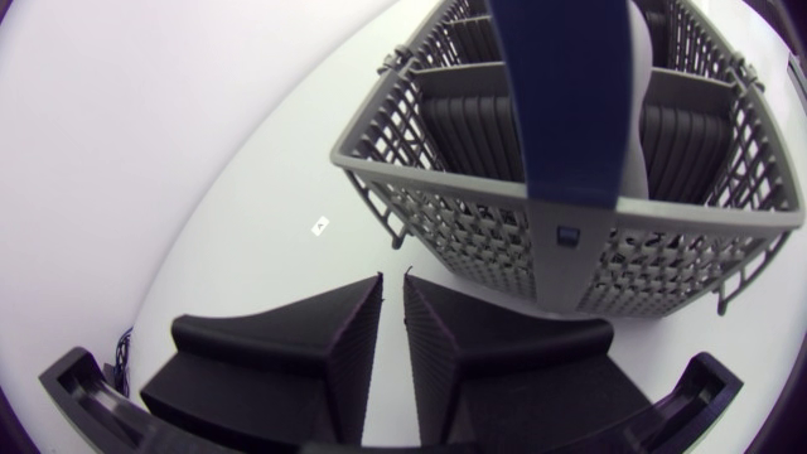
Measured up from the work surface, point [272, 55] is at 8.7cm.
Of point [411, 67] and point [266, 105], point [411, 67] is higher.
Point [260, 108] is 2.1cm above the work surface.
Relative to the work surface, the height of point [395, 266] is 0.0cm.
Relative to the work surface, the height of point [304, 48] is 4.8cm.
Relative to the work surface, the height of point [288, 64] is 4.6cm.
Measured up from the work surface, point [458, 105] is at 8.3cm.
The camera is 16.9cm above the work surface.
